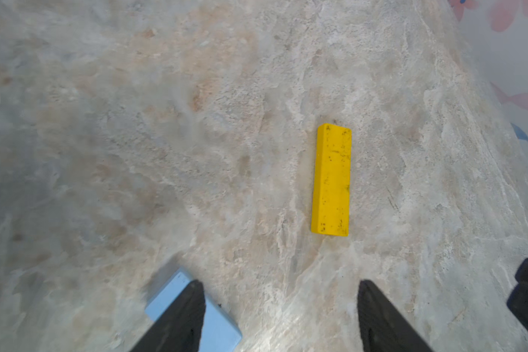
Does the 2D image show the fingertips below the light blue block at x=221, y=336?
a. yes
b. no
b. no
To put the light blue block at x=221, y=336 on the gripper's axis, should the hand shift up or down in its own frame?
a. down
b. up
a. down
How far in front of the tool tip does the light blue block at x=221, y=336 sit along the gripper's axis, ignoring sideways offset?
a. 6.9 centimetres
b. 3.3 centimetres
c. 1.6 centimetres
b. 3.3 centimetres
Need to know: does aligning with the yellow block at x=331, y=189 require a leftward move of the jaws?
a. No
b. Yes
a. No
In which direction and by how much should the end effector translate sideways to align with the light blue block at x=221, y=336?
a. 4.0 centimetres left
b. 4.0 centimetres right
a. 4.0 centimetres left
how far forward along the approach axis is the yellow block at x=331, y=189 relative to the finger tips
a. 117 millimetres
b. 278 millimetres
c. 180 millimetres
a. 117 millimetres
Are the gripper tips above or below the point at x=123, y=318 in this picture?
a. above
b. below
a. above
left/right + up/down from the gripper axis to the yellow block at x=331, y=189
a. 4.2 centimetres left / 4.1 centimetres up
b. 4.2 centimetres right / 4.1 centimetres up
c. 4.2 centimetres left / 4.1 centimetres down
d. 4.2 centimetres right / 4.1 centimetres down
d. 4.2 centimetres right / 4.1 centimetres down
